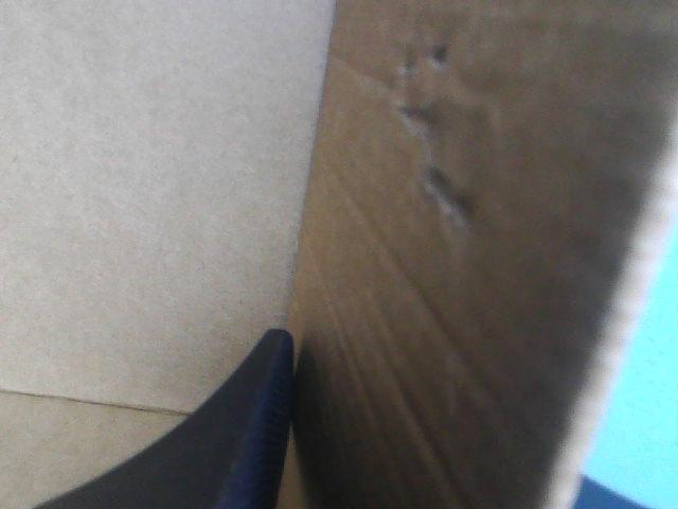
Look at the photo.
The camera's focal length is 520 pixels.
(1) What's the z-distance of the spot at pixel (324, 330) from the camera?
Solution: The spot at pixel (324, 330) sits about 107 millimeters away.
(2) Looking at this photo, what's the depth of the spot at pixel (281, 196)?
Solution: That's 144 millimeters.
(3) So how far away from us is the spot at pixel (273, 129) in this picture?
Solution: 138 millimeters from the camera.
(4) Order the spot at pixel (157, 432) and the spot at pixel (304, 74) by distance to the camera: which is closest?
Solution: That's the spot at pixel (304, 74).
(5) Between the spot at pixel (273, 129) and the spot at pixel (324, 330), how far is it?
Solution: Approximately 58 millimeters.
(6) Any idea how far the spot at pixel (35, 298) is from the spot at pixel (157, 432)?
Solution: Just about 53 millimeters.
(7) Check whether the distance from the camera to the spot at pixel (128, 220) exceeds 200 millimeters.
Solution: No.
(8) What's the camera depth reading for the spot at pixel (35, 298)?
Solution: Around 152 millimeters.
